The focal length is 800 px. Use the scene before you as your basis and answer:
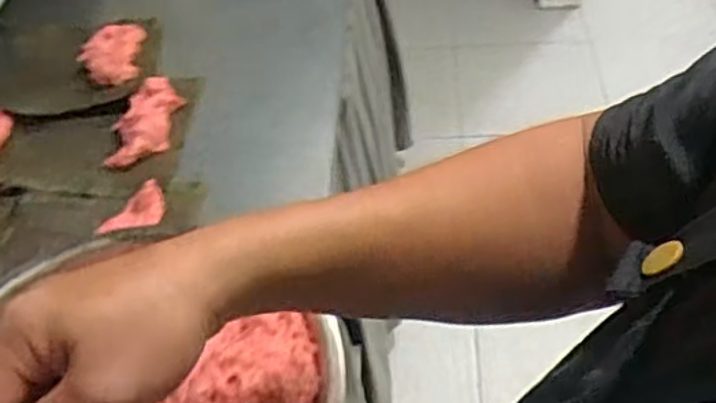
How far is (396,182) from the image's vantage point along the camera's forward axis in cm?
42.1

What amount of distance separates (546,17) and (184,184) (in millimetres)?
1831

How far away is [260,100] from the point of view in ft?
3.064

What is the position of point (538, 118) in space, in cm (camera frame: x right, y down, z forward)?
(57.2, -26.2, 249.8)

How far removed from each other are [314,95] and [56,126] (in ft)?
1.005

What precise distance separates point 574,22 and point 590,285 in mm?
2224

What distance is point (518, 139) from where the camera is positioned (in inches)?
16.95

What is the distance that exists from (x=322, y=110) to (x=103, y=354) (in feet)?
2.317

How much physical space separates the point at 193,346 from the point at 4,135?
0.607m

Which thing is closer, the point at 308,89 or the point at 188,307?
the point at 188,307

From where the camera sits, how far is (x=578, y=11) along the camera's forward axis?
2.493 metres

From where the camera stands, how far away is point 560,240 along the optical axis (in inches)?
16.23

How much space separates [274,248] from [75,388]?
0.104 m

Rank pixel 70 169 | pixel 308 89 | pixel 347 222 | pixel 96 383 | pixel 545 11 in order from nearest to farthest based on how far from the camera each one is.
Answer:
pixel 96 383, pixel 347 222, pixel 70 169, pixel 308 89, pixel 545 11

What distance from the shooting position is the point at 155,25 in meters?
1.075

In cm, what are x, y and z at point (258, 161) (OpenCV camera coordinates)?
(-11.2, -4.6, 90.6)

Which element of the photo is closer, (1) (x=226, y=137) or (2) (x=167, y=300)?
(2) (x=167, y=300)

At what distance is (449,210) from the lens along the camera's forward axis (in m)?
0.408

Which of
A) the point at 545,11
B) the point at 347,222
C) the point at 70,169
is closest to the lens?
the point at 347,222

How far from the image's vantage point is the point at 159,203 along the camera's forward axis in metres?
0.777

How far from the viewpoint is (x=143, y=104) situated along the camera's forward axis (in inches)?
34.92

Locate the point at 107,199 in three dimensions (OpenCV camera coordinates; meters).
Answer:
(-0.252, -0.002, 0.817)

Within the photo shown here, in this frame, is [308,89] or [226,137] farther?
[308,89]
